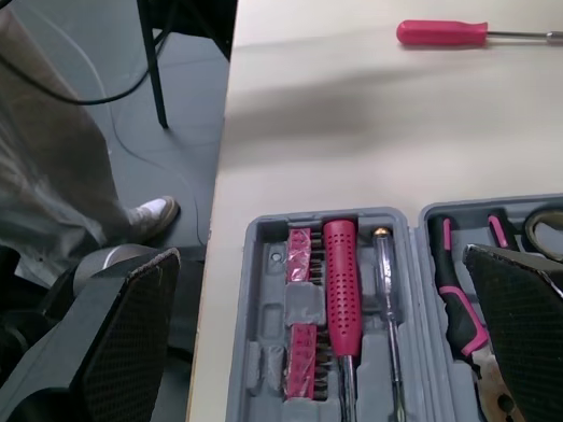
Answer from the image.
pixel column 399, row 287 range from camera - 11.0 inches.
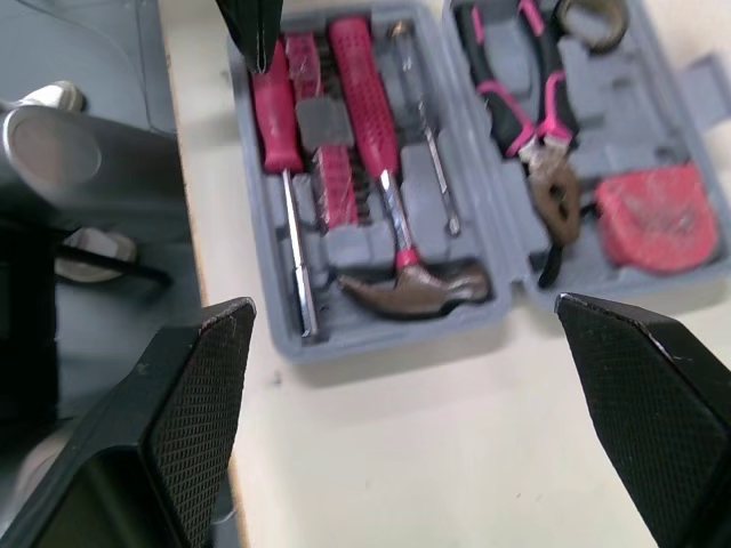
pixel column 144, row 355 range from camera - 2.7 inches.
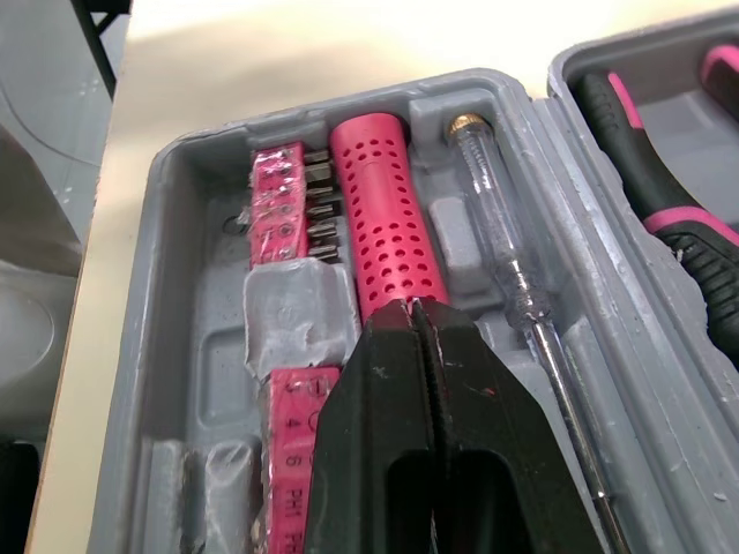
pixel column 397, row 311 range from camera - 3.8 inches.
